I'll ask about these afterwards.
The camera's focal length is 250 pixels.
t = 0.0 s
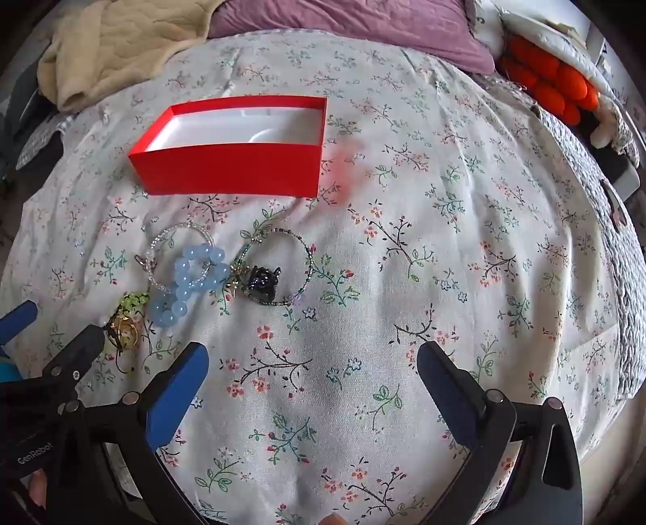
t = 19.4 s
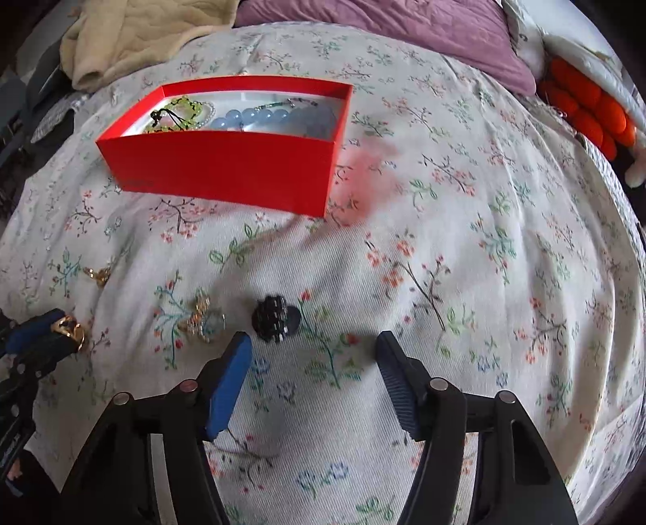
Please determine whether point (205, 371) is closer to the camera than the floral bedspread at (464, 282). Yes.
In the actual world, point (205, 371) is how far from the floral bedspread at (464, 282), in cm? 14.4 cm.
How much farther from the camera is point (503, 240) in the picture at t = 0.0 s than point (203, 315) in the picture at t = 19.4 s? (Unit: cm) 7.3 cm.
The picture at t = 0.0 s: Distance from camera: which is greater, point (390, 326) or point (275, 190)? Point (275, 190).
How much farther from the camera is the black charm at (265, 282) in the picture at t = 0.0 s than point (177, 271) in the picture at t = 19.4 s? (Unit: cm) 4.0 cm.
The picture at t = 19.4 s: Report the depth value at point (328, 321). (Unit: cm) 12.3 cm.
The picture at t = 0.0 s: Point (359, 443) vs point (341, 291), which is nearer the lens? Point (359, 443).
